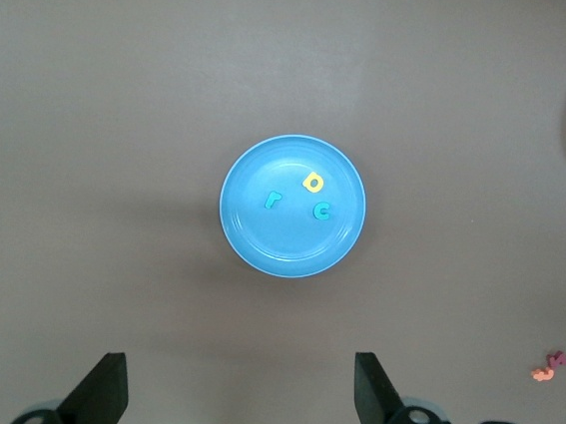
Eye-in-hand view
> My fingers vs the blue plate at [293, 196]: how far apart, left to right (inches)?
1.9 inches to the right
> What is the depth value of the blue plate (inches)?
about 21.2 inches
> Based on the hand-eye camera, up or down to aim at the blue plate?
up
